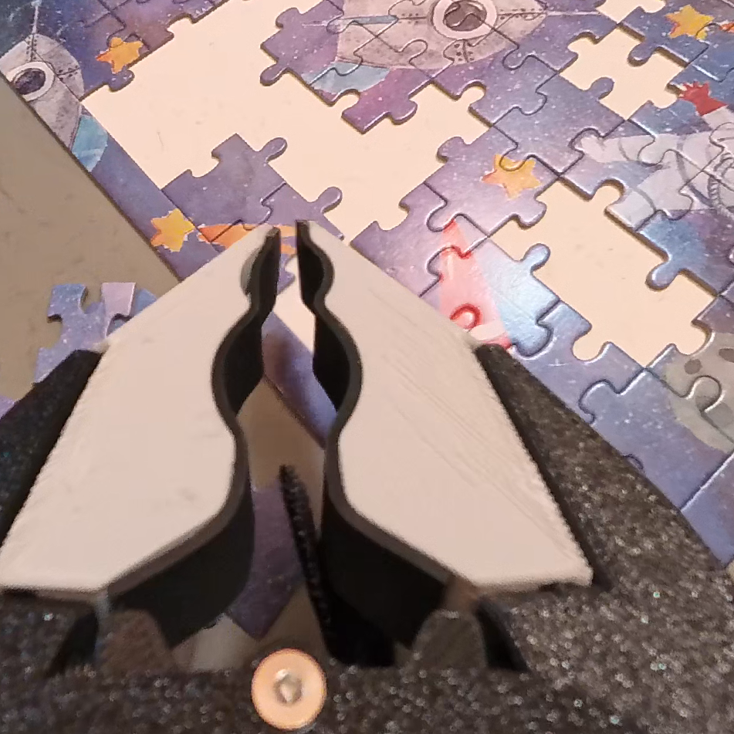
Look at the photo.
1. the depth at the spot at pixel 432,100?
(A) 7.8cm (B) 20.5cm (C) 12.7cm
B
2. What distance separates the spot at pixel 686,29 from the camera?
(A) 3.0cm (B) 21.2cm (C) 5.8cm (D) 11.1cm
B
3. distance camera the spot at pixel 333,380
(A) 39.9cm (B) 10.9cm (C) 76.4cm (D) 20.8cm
B
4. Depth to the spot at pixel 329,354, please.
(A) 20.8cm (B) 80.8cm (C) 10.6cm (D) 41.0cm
C
